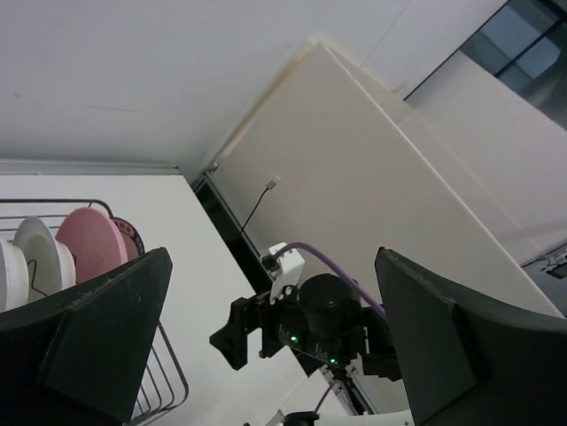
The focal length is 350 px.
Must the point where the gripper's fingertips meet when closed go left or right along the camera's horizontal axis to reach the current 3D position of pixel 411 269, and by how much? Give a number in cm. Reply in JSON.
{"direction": "right", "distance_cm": 4.7}

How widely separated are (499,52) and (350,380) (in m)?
3.94

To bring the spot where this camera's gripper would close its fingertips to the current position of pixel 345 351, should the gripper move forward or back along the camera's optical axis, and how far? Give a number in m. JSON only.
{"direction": "forward", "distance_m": 0.275}

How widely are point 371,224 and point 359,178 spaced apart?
13.5 centimetres

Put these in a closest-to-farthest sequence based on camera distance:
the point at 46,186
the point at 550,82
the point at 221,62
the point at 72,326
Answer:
the point at 72,326 → the point at 46,186 → the point at 221,62 → the point at 550,82

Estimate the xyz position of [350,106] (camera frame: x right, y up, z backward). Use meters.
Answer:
(0.183, 0.306, -0.998)

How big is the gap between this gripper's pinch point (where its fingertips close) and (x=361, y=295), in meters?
0.28

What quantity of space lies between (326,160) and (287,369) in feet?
1.96

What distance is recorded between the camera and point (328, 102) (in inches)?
40.66

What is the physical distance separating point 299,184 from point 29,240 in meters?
0.74

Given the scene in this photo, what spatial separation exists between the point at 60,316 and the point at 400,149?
0.94 m

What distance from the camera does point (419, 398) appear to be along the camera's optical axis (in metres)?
0.10

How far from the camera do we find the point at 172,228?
90.9 centimetres

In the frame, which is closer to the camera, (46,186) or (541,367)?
(541,367)

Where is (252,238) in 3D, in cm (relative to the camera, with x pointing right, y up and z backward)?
(-12.0, -8.7, -122.6)

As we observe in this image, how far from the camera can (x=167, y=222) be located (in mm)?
913

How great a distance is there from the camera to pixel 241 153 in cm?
122.6

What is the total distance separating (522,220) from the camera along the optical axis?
4.720 feet

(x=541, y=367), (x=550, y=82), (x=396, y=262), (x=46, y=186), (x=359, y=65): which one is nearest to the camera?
(x=541, y=367)

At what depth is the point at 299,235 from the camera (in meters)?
1.13

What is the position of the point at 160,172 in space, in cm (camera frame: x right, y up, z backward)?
(-37.9, 12.2, -103.9)

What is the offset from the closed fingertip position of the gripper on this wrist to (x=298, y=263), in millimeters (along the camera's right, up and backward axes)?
(22, -50, -335)

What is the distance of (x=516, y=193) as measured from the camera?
4.749 ft

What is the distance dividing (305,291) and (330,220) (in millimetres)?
670

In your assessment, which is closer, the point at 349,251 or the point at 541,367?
the point at 541,367

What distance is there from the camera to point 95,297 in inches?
3.60

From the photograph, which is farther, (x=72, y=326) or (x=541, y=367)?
(x=72, y=326)
